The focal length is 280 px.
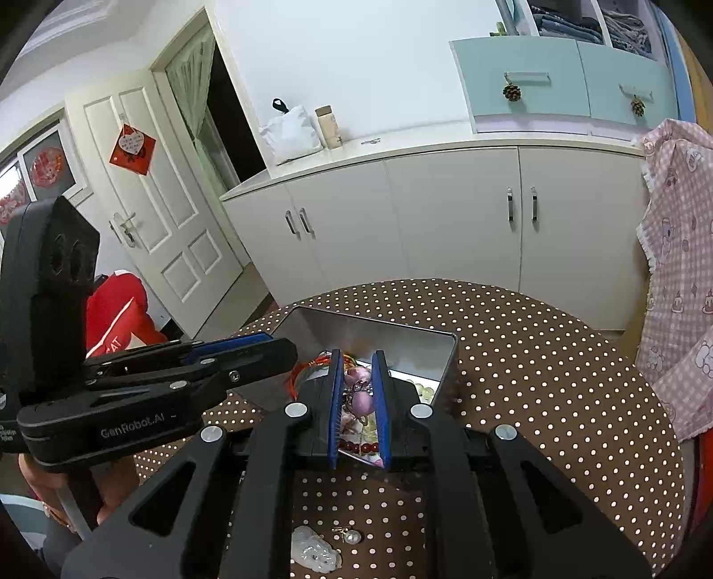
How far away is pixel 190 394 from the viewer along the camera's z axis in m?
0.07

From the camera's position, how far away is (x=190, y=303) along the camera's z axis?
167.4 centimetres

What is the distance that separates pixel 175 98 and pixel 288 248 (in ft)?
5.78

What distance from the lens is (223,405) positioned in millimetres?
249

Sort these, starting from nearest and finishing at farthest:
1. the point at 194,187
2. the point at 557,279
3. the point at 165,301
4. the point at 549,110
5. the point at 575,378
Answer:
1. the point at 575,378
2. the point at 549,110
3. the point at 557,279
4. the point at 165,301
5. the point at 194,187

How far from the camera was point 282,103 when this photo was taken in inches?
41.94

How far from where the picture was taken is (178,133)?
4.939 feet

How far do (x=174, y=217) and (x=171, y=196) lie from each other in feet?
0.49

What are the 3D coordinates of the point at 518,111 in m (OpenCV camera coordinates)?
(0.427, -0.474, 0.520)

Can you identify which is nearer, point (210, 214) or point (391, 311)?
point (391, 311)

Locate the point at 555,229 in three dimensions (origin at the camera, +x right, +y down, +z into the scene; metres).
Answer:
(0.547, -0.168, 0.599)

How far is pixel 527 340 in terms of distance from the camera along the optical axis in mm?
204

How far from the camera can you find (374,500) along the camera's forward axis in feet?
0.48

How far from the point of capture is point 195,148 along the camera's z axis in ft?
5.53

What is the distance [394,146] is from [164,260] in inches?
61.72

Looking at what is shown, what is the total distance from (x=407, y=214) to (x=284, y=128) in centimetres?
75.3

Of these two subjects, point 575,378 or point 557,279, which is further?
point 557,279
